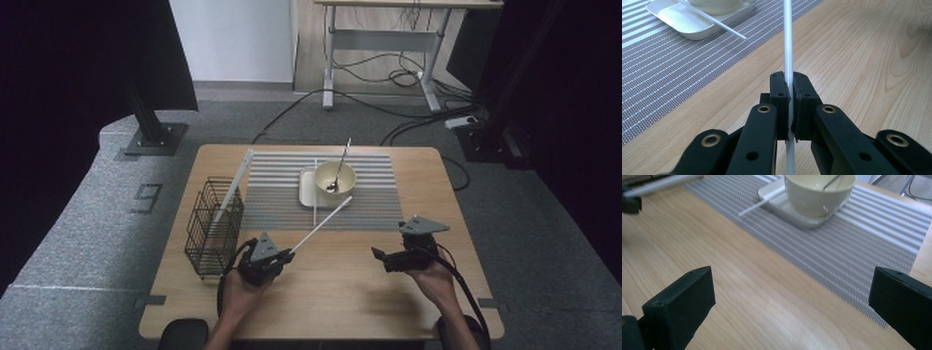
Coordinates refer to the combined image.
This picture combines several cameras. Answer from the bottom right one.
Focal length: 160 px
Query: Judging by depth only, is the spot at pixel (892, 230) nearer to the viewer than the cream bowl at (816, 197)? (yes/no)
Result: no
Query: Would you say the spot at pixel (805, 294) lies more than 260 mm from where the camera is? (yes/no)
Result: no
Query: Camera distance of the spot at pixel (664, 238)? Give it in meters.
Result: 0.249 m
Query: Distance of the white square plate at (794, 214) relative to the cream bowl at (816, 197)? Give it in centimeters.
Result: 6.6 cm
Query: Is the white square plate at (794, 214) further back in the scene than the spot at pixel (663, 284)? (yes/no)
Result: yes
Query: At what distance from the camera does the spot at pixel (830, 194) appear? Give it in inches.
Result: 9.0 in
